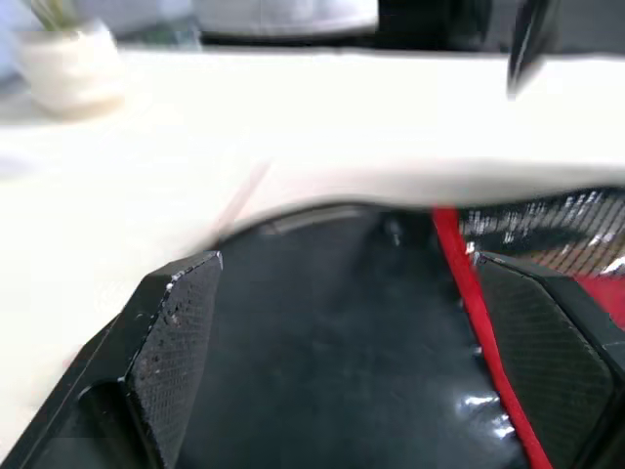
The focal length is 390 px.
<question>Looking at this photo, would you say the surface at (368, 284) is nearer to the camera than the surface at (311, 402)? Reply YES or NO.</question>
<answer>NO</answer>
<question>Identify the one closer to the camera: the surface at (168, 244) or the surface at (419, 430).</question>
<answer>the surface at (419, 430)</answer>
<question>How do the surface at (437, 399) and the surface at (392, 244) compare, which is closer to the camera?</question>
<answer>the surface at (437, 399)</answer>
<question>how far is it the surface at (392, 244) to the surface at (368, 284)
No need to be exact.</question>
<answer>0.03 m</answer>
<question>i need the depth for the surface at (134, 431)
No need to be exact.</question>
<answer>0.06 m</answer>
